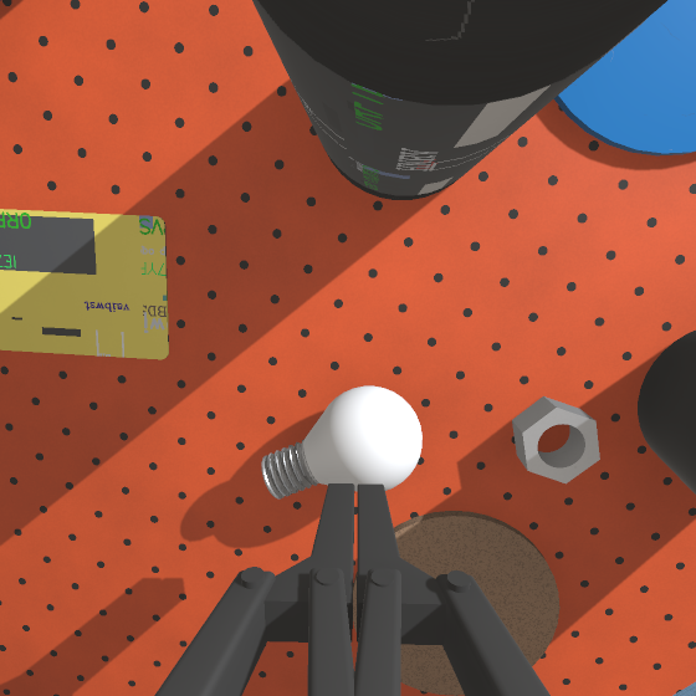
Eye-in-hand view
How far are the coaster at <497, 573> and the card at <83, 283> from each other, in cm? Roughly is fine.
20 centimeters
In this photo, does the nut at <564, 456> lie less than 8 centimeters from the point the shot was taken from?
no
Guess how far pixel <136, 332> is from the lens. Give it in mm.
184 millimeters
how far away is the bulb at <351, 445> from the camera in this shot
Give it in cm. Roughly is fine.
15 centimeters
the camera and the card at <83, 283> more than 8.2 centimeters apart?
yes
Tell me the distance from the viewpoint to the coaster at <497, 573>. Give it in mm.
192 millimeters
